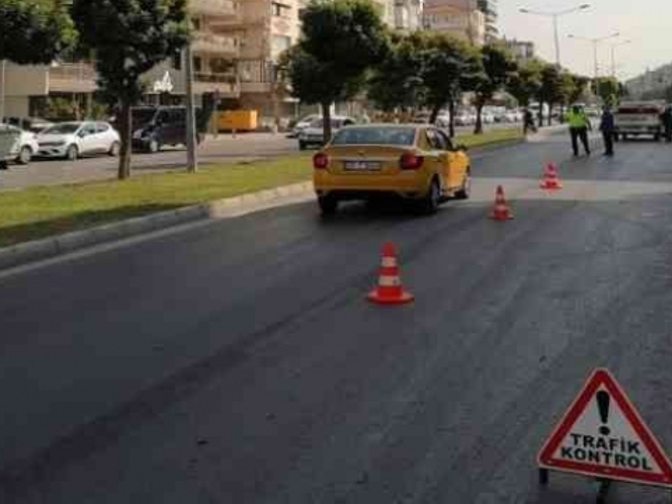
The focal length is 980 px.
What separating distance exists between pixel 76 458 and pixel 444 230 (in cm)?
925

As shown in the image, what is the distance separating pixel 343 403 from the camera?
17.9ft

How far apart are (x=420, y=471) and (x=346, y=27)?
27865mm

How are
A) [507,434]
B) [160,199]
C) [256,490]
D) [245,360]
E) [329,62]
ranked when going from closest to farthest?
1. [256,490]
2. [507,434]
3. [245,360]
4. [160,199]
5. [329,62]

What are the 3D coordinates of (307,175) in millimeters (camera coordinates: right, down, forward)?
(-650, -1725, 22195)

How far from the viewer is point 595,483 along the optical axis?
14.2 ft

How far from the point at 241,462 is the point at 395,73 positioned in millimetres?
39263

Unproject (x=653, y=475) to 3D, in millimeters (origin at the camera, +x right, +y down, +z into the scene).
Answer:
(1257, 886, 3952)

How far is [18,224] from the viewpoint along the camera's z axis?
13.0 m

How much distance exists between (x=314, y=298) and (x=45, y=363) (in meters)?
2.78

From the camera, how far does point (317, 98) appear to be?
32.1 metres

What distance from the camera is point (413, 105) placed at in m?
44.7

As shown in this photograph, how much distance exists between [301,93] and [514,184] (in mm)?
12326

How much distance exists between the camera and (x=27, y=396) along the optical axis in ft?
18.4

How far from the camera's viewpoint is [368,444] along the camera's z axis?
4.80 m

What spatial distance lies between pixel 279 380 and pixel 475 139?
3997cm

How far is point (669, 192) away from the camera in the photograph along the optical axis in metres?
18.3

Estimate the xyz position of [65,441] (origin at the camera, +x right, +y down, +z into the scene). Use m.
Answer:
(-1.35, 0.94, 4.83)

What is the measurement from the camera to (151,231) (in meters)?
13.5

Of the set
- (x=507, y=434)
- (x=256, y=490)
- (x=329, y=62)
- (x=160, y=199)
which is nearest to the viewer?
(x=256, y=490)

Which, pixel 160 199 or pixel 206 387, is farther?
pixel 160 199

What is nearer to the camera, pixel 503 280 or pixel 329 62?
pixel 503 280

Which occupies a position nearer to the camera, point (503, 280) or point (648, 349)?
point (648, 349)
